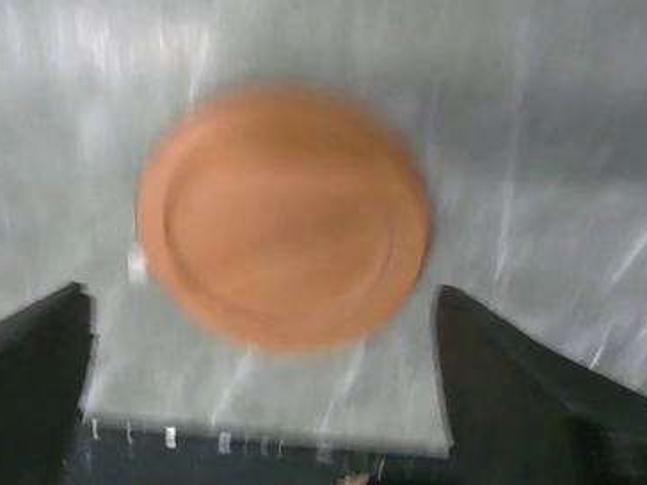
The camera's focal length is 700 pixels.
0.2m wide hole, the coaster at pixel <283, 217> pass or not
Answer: yes
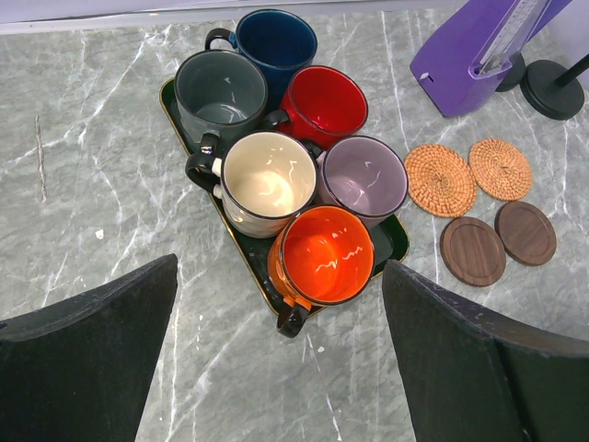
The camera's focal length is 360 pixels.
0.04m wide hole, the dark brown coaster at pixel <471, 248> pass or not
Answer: no
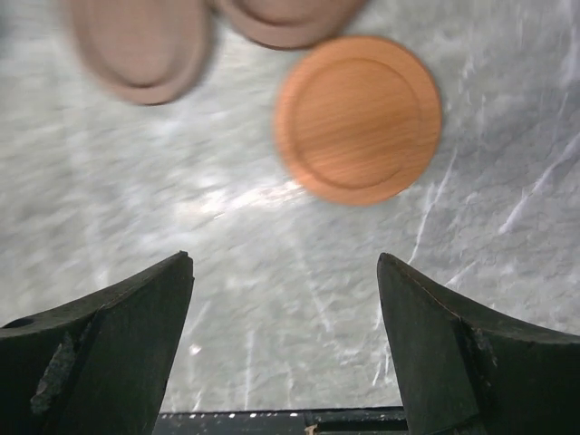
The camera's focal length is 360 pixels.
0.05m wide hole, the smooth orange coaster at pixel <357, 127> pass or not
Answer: no
